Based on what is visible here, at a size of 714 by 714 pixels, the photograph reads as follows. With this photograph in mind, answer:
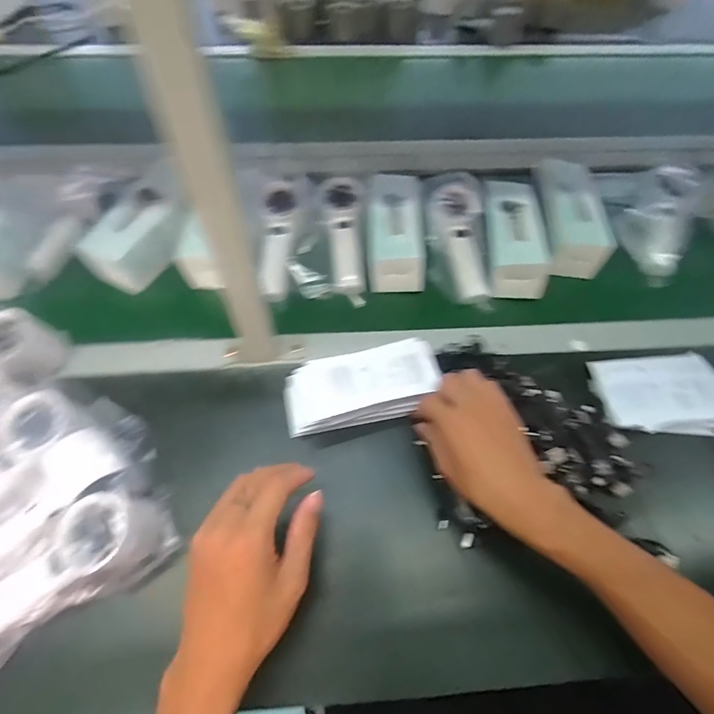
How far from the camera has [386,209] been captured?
1.722 ft

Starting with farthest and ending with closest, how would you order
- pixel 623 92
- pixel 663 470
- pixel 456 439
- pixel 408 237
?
pixel 623 92, pixel 663 470, pixel 408 237, pixel 456 439

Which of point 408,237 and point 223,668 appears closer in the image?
point 223,668

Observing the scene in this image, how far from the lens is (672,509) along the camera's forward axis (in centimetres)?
42.7

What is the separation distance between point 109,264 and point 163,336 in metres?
0.108

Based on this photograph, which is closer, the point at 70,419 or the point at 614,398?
the point at 70,419

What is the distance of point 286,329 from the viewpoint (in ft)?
1.735

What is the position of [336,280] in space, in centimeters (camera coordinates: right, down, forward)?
(-2.6, -9.6, 51.5)

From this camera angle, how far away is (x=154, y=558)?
0.363m

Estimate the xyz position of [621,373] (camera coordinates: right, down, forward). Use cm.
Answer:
(28.9, 1.8, 44.7)

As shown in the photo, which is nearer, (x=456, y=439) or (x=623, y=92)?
(x=456, y=439)

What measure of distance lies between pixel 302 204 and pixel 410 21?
0.702 meters

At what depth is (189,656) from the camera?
9.70 inches

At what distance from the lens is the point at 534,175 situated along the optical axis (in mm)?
630

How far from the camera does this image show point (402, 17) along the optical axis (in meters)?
0.923

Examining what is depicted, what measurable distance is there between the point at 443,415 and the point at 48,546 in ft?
1.119

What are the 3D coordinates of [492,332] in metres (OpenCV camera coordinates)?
(0.161, -0.029, 0.486)

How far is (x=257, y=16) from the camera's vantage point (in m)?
0.821

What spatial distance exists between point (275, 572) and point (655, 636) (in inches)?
10.33

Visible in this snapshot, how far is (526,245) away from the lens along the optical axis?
50.3 cm

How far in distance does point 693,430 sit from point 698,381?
57mm

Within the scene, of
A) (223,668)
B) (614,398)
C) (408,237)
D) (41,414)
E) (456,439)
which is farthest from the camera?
(408,237)

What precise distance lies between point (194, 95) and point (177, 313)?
0.382 metres
